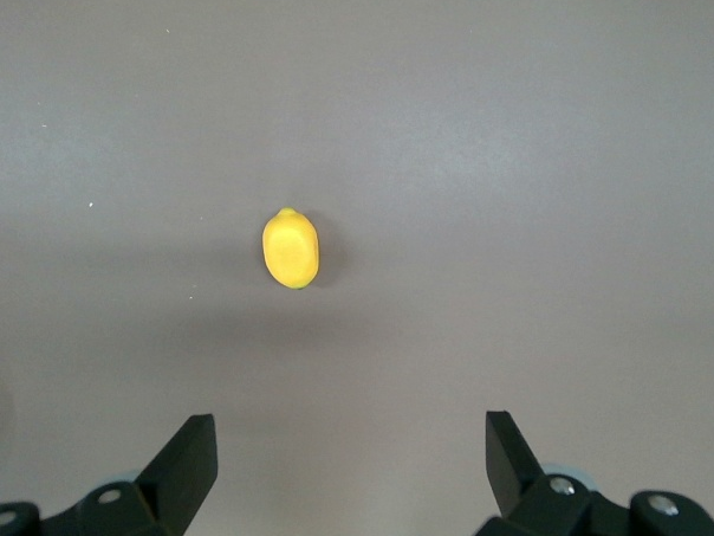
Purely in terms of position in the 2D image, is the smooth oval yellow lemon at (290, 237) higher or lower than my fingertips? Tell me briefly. The smooth oval yellow lemon at (290, 237) is higher in the 2D image.
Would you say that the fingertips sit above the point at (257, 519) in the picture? Yes.
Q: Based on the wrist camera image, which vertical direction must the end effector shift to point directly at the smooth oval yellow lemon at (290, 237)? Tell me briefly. Up, in the image.
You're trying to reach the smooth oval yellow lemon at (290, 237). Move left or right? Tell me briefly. Left, judging by the image.
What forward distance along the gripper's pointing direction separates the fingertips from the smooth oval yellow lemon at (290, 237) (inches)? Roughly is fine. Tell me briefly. 13 inches.
